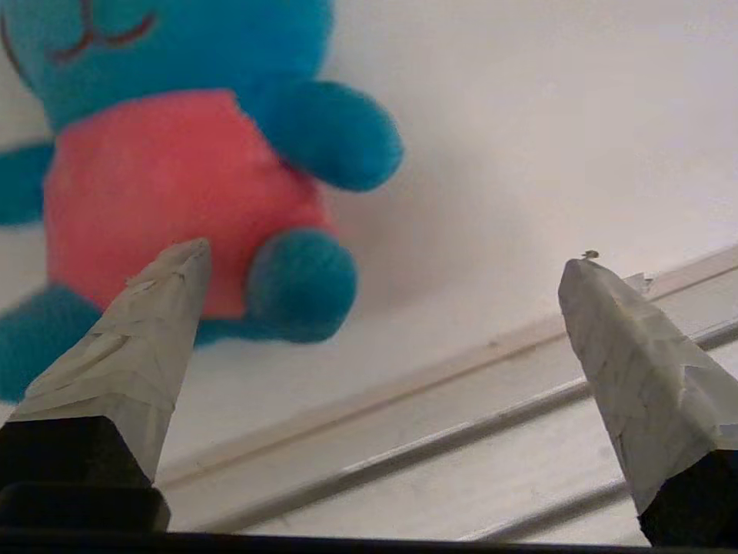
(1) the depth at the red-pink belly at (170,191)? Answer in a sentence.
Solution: The depth is 147 millimetres.
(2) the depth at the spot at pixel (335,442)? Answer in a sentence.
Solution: The depth is 200 millimetres.
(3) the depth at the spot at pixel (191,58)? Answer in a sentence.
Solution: The depth is 153 millimetres.
